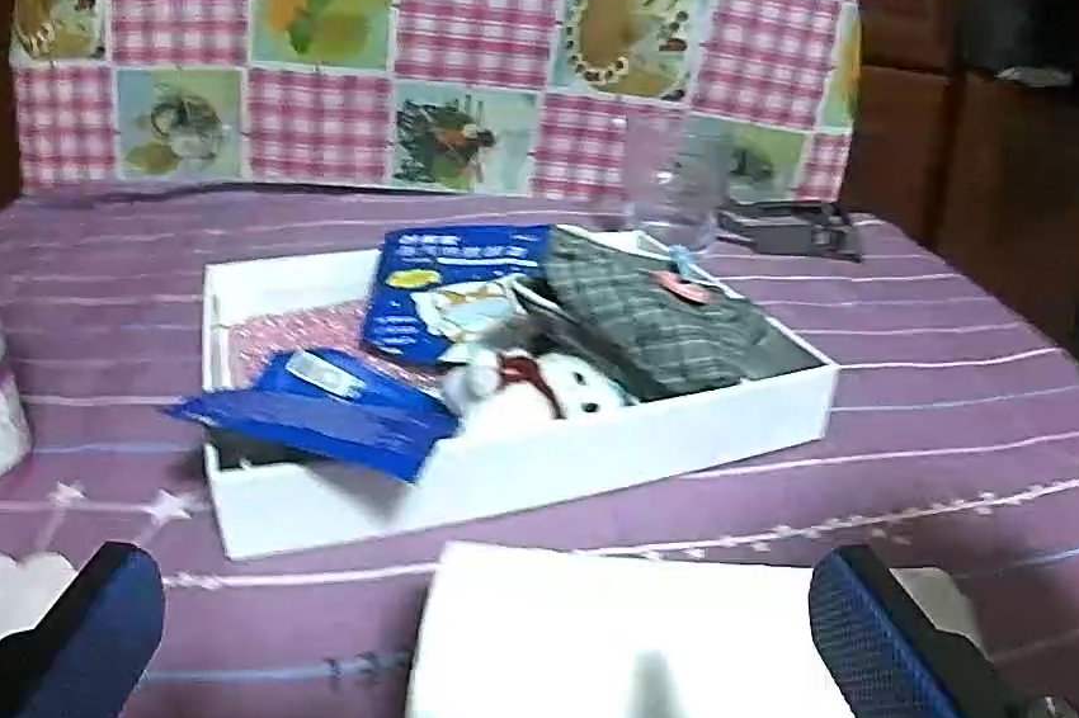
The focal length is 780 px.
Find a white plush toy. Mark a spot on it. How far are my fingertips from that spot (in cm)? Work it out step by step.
Where the fingertips would meet: pixel (482, 525), depth ≈ 13.1 cm
White plush toy: pixel (504, 391), depth ≈ 30.4 cm
Forward = object depth - fingertip depth = 30.4 - 13.1 = 17.3 cm
Right of the fingertips ≈ 0.8 cm
Down from the fingertips ≈ -0.8 cm
Straight-line distance = √(forward² + right² + down²) = √(17.3² + 0.8² + (-0.8)²) = 17.3 cm
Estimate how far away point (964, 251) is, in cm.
70.2
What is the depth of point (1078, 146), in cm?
65.5
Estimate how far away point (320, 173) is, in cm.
65.4
